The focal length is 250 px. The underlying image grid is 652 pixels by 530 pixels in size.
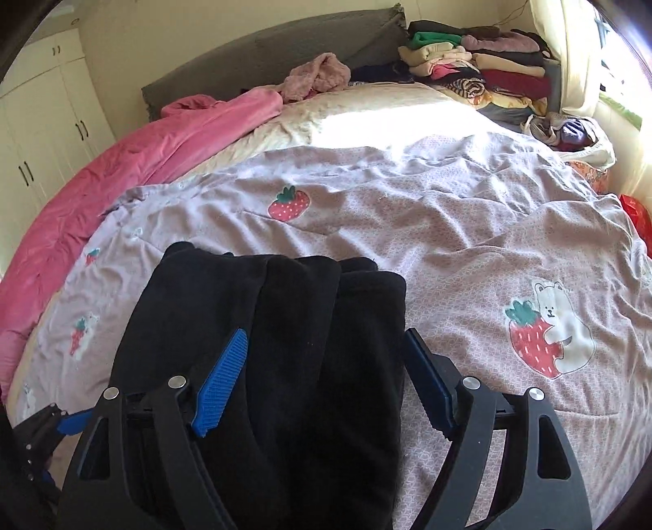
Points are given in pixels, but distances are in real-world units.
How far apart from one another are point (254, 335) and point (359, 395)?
6.7cm

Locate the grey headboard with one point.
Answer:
[265, 53]

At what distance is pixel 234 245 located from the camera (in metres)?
0.280

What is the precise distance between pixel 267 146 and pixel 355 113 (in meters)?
0.297

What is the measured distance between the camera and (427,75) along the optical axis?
1.004 meters

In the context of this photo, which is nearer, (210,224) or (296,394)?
(296,394)

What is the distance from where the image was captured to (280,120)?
0.835 metres

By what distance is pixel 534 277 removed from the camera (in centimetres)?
16.0

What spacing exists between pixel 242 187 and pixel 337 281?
28.1 centimetres

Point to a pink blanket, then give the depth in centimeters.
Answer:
[122,163], 63.7 centimeters

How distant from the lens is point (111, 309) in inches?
10.29

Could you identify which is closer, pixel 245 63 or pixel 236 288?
pixel 236 288

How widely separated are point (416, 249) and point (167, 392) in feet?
0.693

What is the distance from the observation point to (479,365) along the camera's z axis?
128mm

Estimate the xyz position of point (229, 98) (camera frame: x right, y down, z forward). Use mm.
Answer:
(-704, -1263, 1456)

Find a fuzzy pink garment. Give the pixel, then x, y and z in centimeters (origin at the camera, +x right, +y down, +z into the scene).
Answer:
(318, 78), at (-3.2, -108.7, 113.7)

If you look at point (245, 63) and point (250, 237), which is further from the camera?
point (245, 63)

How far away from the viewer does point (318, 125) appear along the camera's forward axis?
0.623m

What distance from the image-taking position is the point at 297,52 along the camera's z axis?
1251 mm

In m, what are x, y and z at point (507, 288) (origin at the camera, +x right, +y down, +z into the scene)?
(0.148, 0.017, 0.162)
